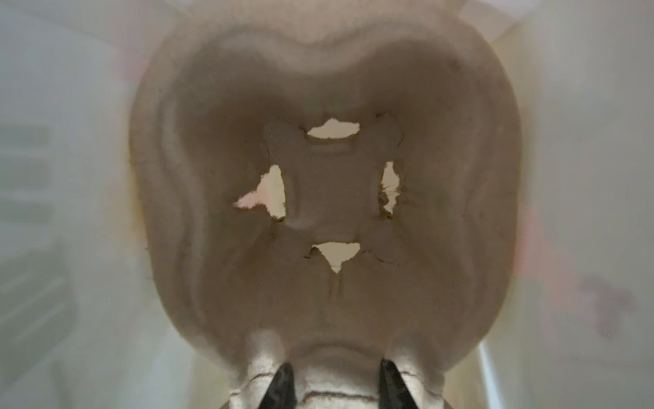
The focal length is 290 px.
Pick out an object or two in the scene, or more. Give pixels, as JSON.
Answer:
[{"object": "pulp cup carrier", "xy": [452, 189]}]

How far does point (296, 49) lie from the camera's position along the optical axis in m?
0.08

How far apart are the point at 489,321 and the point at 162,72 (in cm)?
11.1

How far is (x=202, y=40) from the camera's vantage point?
7.4cm

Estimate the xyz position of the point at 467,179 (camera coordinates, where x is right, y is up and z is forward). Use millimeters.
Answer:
(40, 7, 82)

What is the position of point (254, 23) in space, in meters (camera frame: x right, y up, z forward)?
(-0.018, 0.042, 0.074)

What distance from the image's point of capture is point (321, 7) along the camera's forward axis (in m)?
0.07

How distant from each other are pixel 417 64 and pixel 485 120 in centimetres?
2.4

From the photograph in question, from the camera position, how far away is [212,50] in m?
0.08

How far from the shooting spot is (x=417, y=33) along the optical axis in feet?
0.25

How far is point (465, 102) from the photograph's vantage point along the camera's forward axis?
8.0 cm

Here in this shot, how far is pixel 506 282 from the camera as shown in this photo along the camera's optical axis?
0.284ft

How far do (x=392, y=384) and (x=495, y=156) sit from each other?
66 millimetres

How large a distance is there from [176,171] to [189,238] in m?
0.02

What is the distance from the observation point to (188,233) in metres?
0.08
